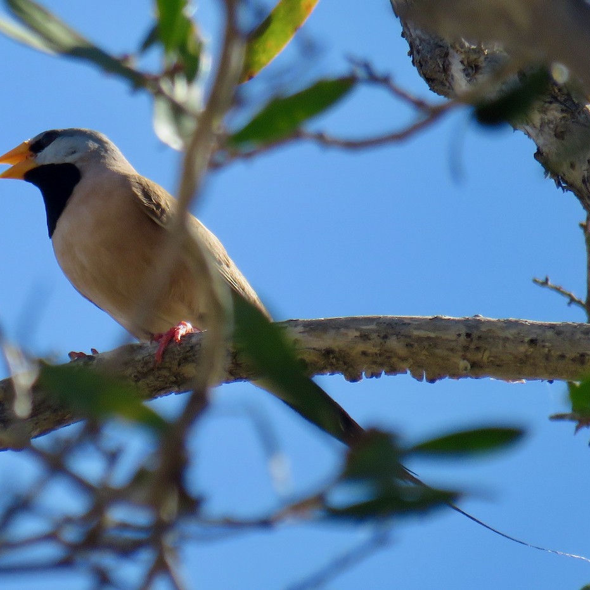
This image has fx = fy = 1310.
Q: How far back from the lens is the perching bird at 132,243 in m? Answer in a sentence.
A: The perching bird at 132,243 is at a depth of 0.297 m.
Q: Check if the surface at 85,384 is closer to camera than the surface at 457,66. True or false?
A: true
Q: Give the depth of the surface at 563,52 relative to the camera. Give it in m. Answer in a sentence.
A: Along the camera's viewing axis, the surface at 563,52 is 0.148 m out.
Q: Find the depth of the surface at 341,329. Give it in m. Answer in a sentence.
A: From where the picture was taken, the surface at 341,329 is about 0.250 m away.
